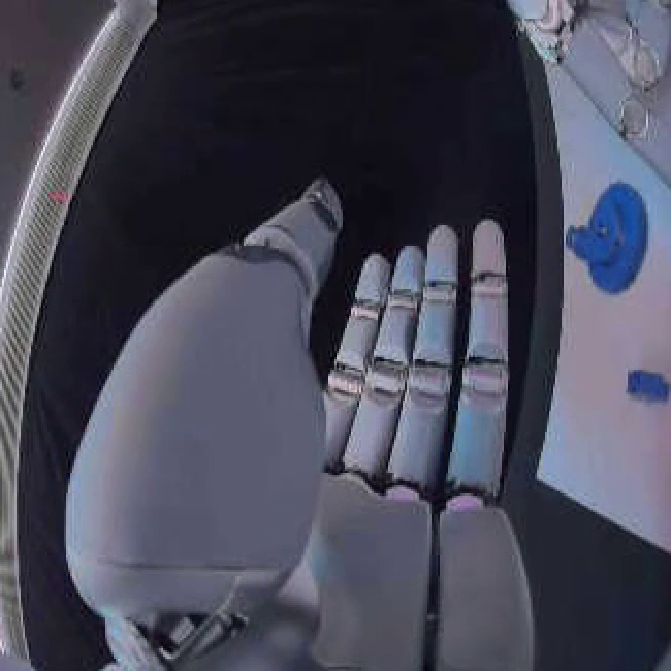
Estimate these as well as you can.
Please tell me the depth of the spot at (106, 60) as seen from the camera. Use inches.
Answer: 30.5 in
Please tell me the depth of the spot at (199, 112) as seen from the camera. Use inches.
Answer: 26.1 in
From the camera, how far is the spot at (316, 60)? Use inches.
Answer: 24.2 in
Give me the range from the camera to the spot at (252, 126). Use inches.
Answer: 24.0 in
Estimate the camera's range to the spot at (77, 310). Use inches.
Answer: 24.6 in
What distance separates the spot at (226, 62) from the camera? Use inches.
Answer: 27.1 in
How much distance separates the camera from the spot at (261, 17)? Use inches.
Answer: 27.8 in
